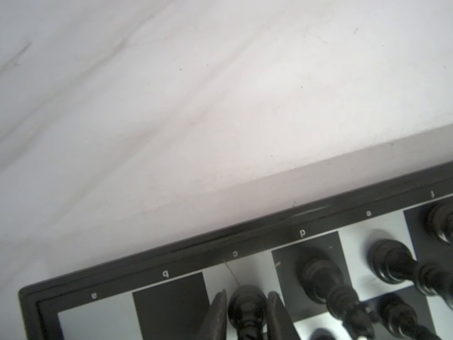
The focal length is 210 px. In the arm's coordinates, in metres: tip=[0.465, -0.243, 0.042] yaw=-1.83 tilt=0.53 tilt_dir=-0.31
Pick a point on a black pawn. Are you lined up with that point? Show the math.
Black pawn: pixel (396, 312)
Going straight down, the gripper lands at: (245, 307)
Gap right in the image ≈ 0.072 m
Gap up in the image ≈ -0.007 m
Image right, in the arm's axes = (cos(yaw), sin(yaw)) = (cos(-1.83), sin(-1.83)) = (-0.256, -0.967)
Image up, in the arm's axes = (-sin(yaw), cos(yaw)) = (0.967, -0.256)
Move = gap right · image right + gap up · image up = 0.072 · (-0.256, -0.967) + (-0.007) · (0.967, -0.256) = (-0.025, -0.068) m
Target = tip + move = (0.465, -0.243) + (-0.025, -0.068) = (0.440, -0.311) m
Length of the move = √((-0.025)² + (-0.068)²) = 0.072 m
Lined up (within 0.02 m)? 0.072 ≥ 0.02, so no
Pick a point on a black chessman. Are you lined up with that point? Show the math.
Black chessman: pixel (451, 223)
Going straight down, the gripper lands at: (245, 307)
Gap right in the image ≈ 0.097 m
Gap up in the image ≈ 0.033 m
Image right, in the arm's axes = (cos(yaw), sin(yaw)) = (cos(-1.83), sin(-1.83)) = (-0.256, -0.967)
Image up, in the arm's axes = (-sin(yaw), cos(yaw)) = (0.967, -0.256)
Move = gap right · image right + gap up · image up = 0.097 · (-0.256, -0.967) + 0.033 · (0.967, -0.256) = (0.007, -0.102) m
Target = tip + move = (0.465, -0.243) + (0.007, -0.102) = (0.472, -0.345) m
Length of the move = √(0.007² + (-0.102)²) = 0.102 m
Lined up (within 0.02 m)? 0.102 ≥ 0.02, so no
